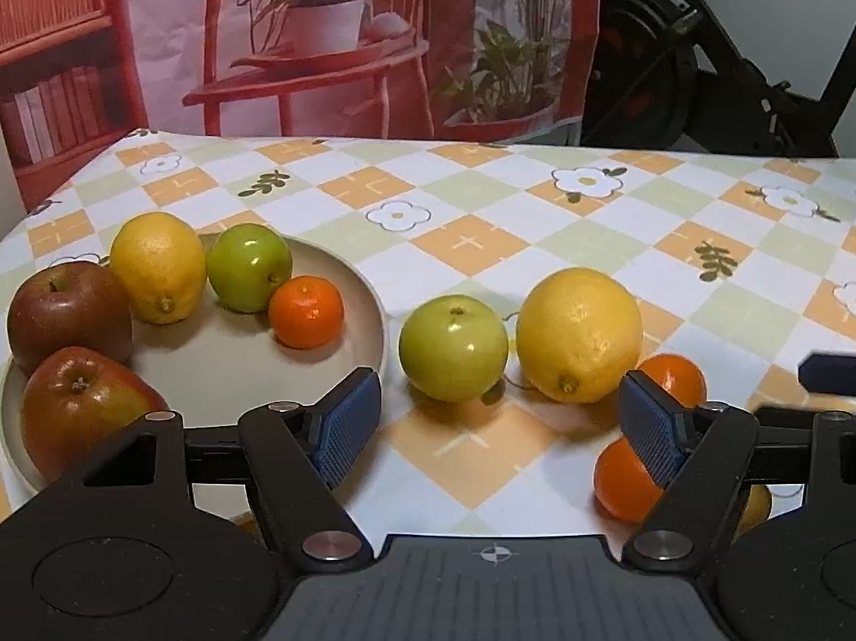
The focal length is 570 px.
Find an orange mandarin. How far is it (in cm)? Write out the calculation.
Location: (306, 311)
Endpoints: (297, 276), (315, 349)
Size in the image = √((315 − 297)² + (349 − 276)²) = 75 px
Physical size ≈ 3.6 cm
Depth = focal length × physical size ÷ size in the image = 570 × 3.6 ÷ 75 = 27.4 cm
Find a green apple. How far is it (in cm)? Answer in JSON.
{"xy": [250, 266], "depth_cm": 26.0}
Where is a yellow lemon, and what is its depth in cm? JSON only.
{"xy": [159, 264], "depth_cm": 23.9}
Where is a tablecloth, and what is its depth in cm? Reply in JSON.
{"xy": [660, 219], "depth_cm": 39.8}
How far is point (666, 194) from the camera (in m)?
0.44
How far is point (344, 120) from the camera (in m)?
0.93
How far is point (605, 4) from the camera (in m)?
1.33
